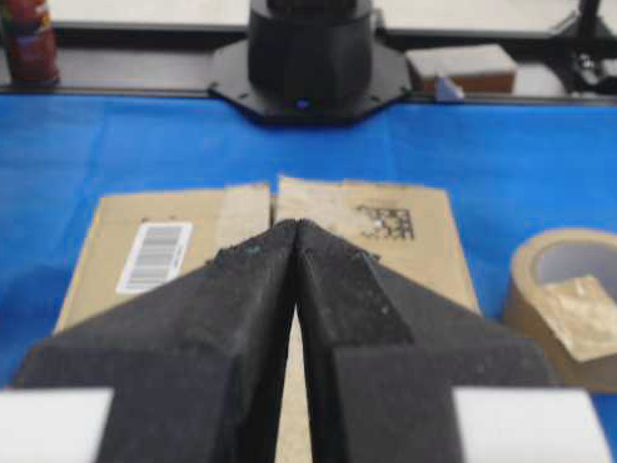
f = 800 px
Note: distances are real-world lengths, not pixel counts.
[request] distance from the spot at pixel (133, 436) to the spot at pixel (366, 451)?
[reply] 1.8 centimetres
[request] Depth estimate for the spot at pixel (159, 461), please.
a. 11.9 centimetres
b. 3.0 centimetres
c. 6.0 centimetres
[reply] c.
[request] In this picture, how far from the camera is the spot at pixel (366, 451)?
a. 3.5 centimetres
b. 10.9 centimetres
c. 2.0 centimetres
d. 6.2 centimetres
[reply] d.
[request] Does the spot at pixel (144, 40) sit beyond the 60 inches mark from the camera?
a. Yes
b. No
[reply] b.
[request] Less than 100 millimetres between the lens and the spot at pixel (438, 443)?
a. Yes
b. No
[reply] a.
